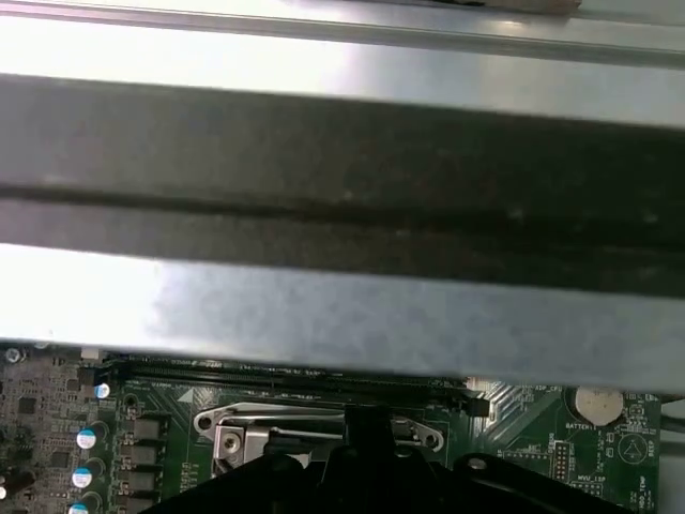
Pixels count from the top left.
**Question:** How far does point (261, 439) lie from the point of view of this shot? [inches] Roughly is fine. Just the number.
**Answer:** 7

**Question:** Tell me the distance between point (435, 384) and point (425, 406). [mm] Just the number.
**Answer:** 9

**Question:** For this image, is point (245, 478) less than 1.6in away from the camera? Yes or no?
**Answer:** No.

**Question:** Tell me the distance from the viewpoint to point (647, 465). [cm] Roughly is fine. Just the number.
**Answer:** 18

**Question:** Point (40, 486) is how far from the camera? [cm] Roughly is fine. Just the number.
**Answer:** 17

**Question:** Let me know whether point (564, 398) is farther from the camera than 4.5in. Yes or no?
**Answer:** Yes.

